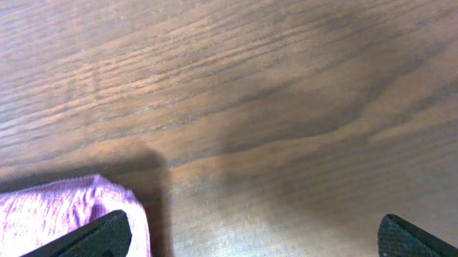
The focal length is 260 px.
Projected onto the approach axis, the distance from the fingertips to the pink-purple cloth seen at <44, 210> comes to 0.062 m.
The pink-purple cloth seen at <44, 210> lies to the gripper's left.
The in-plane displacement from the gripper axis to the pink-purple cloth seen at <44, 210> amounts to 0.139 m left and 0.044 m down.
